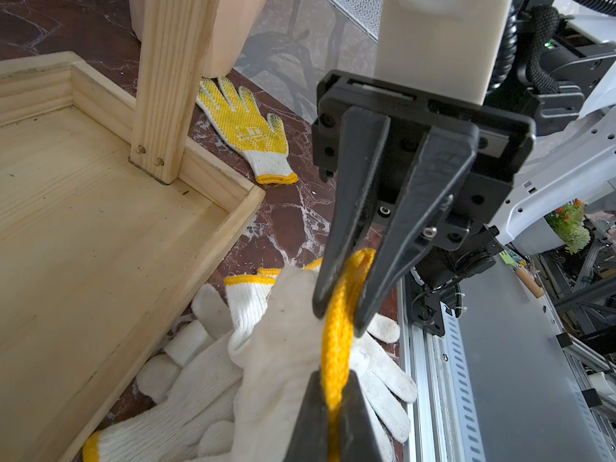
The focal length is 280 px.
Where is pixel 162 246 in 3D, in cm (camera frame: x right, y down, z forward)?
(-14.1, 1.4, 28.9)

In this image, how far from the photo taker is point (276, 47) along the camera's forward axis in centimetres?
59.3

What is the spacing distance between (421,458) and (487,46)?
14.21 inches

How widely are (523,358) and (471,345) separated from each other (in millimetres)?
161

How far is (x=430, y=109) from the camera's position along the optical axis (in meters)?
0.12

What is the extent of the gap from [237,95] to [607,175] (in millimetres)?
548

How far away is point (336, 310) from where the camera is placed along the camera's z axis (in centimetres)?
9.2

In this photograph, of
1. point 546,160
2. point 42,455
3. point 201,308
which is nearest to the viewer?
point 42,455

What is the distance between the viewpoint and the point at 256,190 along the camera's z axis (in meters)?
0.33

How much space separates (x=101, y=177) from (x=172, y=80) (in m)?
0.12

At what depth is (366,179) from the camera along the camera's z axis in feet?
0.35

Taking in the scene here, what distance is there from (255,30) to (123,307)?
56.2 cm

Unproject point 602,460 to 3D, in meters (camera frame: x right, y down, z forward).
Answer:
(0.524, 0.383, 0.444)

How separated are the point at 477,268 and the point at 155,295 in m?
0.40

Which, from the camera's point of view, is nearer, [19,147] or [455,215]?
[455,215]

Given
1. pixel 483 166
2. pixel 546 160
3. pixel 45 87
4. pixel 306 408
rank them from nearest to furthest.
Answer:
1. pixel 306 408
2. pixel 483 166
3. pixel 45 87
4. pixel 546 160

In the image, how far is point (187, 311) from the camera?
0.27 m

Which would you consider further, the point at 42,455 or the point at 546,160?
the point at 546,160

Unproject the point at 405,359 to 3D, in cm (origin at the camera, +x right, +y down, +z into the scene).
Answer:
(13.1, 16.1, 36.0)

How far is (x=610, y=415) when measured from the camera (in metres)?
0.53

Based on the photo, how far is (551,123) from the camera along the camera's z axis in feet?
0.59

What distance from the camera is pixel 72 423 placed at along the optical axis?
0.16 m

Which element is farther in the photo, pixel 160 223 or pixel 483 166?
pixel 160 223
